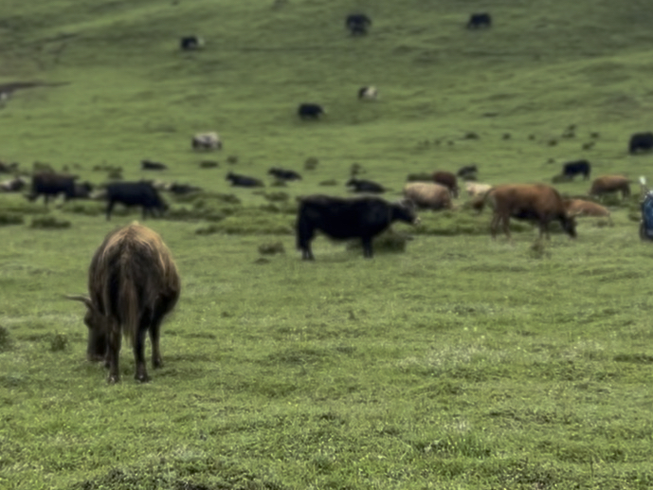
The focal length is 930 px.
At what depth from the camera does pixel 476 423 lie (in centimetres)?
997

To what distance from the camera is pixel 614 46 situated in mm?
74415

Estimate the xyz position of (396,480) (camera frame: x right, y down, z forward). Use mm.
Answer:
(624, 2093, 8365)

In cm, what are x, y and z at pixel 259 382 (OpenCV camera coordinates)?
(-86, 176, 1204)

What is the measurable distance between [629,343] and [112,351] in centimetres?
729

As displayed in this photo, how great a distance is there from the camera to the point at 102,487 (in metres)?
8.22

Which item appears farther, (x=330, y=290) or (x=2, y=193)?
(x=2, y=193)

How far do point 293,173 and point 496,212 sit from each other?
775 inches

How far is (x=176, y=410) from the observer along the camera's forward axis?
10674 mm

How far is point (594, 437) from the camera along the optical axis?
937cm

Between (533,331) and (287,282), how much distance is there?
6.67 metres

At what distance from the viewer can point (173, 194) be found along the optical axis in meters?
39.7

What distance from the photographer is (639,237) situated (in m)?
25.5

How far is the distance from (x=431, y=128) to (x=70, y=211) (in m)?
28.8

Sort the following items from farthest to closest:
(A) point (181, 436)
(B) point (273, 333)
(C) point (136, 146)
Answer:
(C) point (136, 146) > (B) point (273, 333) > (A) point (181, 436)

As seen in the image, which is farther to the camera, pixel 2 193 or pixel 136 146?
pixel 136 146

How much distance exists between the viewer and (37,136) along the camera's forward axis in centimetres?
5924

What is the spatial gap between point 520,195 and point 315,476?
18.3 m

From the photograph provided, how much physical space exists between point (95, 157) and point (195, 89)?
21377 millimetres

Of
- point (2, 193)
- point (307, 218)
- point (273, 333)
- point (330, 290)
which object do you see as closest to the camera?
point (273, 333)

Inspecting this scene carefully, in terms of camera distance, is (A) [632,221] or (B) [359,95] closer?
(A) [632,221]

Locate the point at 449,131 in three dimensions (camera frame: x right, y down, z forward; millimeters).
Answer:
(7559, -6977, 56899)

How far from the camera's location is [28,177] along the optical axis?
45.5 metres
